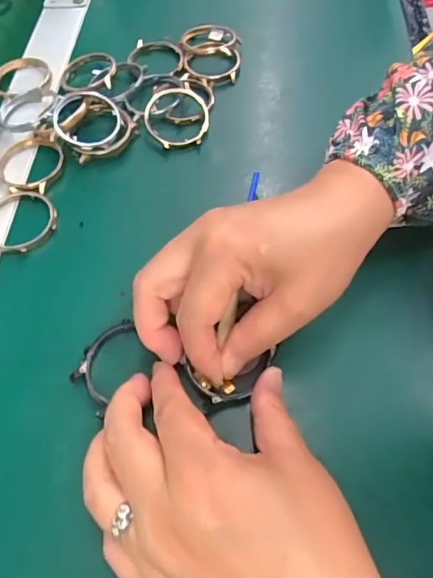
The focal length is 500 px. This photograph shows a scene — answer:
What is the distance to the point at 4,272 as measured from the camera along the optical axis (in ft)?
1.02

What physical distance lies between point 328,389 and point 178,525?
4.94 inches

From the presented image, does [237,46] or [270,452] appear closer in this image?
[270,452]

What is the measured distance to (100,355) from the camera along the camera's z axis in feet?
0.92

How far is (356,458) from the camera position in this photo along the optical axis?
0.882 ft

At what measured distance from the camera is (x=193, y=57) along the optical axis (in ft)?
1.28

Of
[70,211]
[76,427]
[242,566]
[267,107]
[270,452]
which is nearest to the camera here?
[242,566]

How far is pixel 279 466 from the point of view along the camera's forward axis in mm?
212

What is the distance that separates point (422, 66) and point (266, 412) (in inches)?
8.59

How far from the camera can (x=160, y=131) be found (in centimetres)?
36.1

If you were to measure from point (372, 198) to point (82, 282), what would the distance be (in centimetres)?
17.6

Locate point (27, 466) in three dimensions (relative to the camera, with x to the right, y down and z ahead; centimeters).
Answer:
(-9.2, 8.5, 26.3)

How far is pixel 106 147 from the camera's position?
34.2cm

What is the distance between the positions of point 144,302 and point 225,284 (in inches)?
1.76

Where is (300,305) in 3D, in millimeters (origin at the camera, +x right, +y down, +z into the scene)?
(39, 7, 231)

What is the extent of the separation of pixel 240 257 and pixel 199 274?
0.066 ft

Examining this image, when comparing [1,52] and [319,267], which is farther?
[1,52]

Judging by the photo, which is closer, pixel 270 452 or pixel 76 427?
pixel 270 452

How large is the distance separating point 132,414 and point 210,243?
85mm

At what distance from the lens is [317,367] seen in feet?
0.98

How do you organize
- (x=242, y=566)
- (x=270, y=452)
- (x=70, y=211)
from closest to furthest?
1. (x=242, y=566)
2. (x=270, y=452)
3. (x=70, y=211)

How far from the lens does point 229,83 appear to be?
0.38m

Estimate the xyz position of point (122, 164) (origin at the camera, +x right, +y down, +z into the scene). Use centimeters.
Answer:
(-6.6, -8.9, 35.0)
